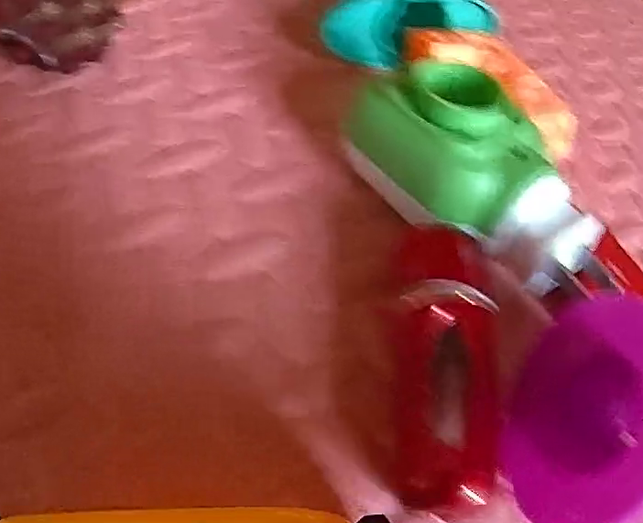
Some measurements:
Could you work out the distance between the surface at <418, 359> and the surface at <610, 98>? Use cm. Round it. Looks like 20 cm.
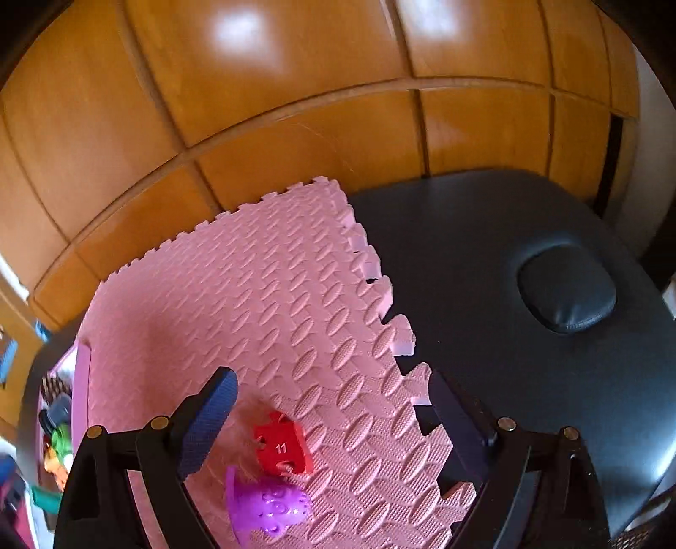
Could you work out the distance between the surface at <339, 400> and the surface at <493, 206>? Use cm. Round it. Looks like 33 cm.
